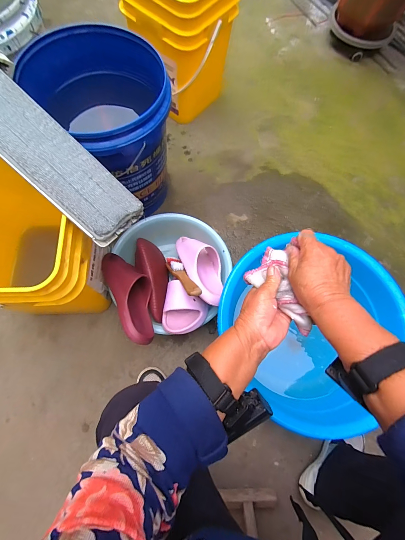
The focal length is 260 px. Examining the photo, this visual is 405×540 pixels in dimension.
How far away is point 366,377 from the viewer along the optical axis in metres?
0.24

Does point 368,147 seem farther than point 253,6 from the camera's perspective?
No

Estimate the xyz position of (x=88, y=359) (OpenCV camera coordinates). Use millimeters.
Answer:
(-312, 244, 703)

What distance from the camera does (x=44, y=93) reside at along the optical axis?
0.59 metres

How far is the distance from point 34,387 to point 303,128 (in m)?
1.21

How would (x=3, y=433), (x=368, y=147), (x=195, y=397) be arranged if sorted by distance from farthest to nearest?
(x=368, y=147), (x=3, y=433), (x=195, y=397)

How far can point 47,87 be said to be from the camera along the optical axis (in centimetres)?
59.1

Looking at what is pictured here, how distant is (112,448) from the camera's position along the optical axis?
24.7cm

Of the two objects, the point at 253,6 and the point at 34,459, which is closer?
the point at 34,459

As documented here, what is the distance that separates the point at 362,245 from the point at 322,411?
0.55 meters

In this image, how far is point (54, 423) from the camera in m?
0.65

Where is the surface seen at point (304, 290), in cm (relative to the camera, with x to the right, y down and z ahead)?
(12.3, 2.4, 30.9)

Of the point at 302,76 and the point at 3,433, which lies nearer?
the point at 3,433

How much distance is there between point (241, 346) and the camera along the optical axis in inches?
11.78

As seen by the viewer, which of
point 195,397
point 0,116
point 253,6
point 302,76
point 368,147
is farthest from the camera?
point 253,6

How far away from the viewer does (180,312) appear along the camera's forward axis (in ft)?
2.16

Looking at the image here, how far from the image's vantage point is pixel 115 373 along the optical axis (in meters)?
0.69

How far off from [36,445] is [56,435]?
1.69 inches

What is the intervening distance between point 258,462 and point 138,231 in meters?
0.68

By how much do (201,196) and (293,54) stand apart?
30.32 inches

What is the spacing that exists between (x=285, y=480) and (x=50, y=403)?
62.0 centimetres

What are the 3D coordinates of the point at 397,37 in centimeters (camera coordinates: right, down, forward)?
(83.8, -99.6, 110.4)

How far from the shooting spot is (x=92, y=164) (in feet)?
1.51
